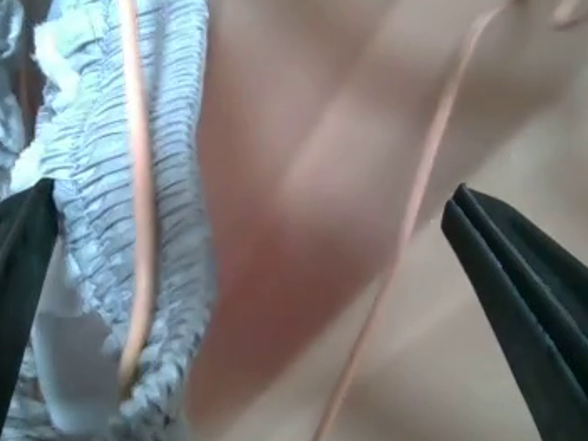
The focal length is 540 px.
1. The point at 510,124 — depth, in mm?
The point at 510,124 lies at roughly 344 millimetres from the camera.
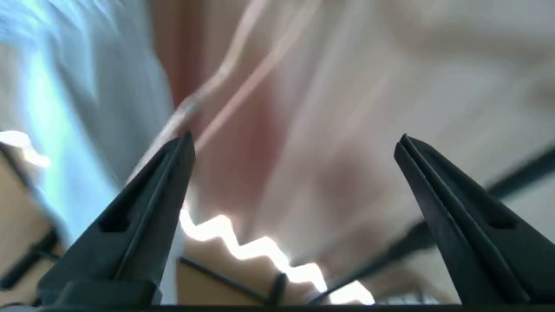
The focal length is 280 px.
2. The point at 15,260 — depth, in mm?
The point at 15,260 lies at roughly 832 millimetres from the camera.
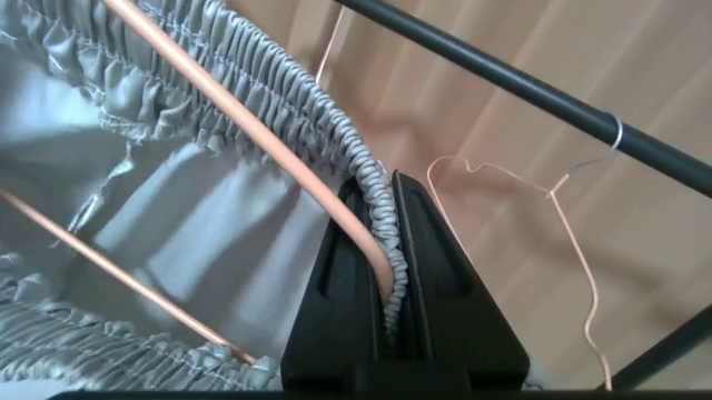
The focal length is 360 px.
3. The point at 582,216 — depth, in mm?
The point at 582,216 lies at roughly 539 millimetres from the camera.
